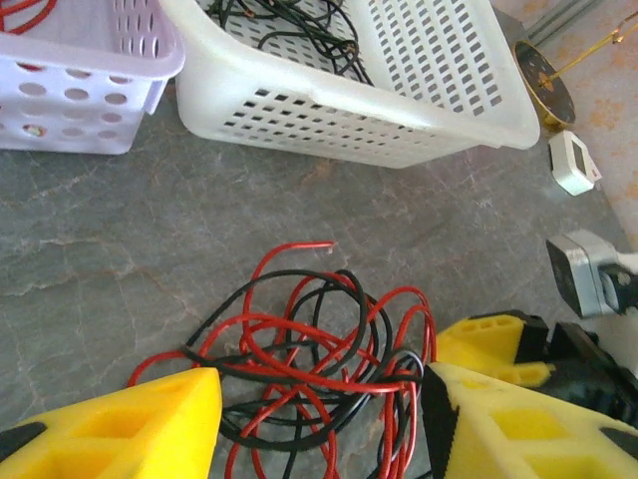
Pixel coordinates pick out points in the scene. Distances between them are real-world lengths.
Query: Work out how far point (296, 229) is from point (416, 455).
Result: approx 6.5 in
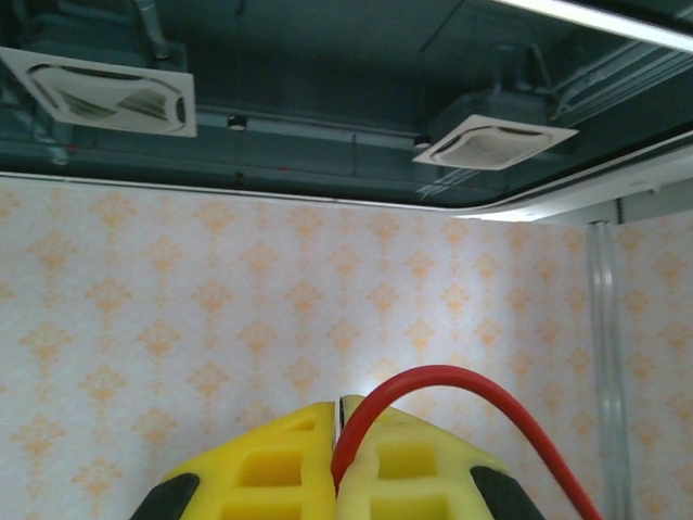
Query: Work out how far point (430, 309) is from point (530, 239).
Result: approx 10.6 in
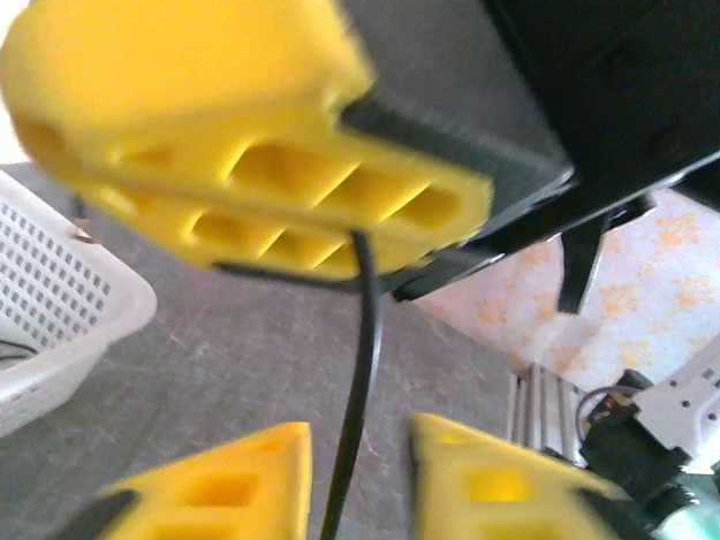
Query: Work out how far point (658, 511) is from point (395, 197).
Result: approx 17.5 in
